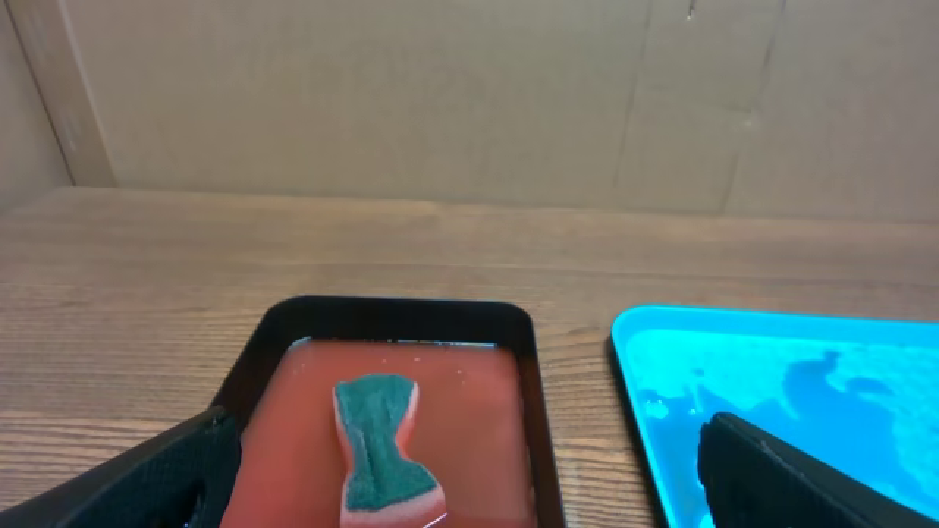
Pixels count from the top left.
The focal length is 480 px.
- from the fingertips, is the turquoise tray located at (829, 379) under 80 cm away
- Yes
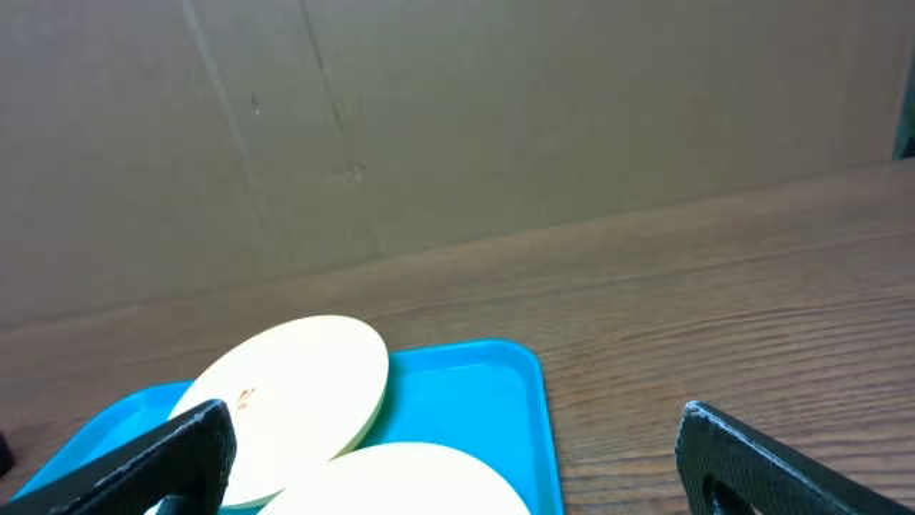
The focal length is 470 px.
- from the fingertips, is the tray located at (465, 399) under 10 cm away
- No
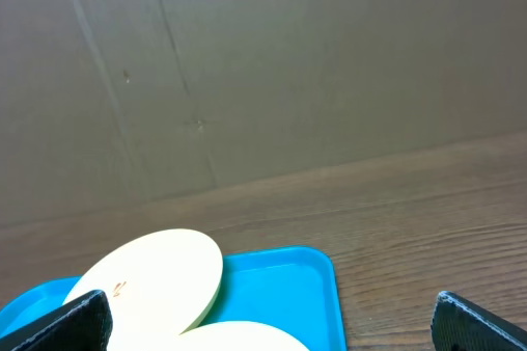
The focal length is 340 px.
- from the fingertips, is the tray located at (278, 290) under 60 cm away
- Yes
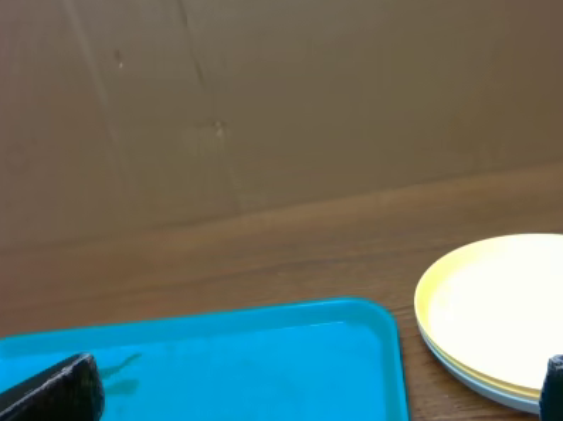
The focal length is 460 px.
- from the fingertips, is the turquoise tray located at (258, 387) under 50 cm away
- Yes
